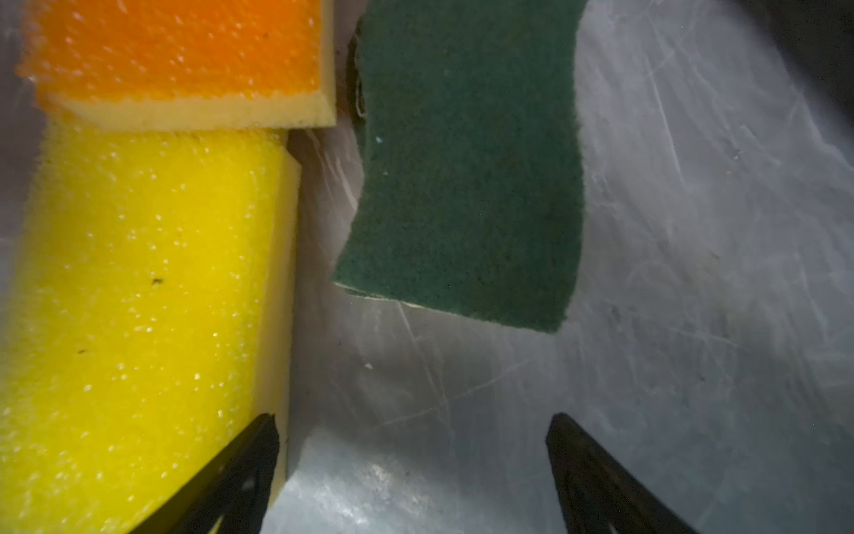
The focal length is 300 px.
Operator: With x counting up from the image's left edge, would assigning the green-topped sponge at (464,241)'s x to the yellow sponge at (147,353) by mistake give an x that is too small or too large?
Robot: too large
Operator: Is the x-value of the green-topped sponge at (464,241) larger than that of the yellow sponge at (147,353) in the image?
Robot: yes
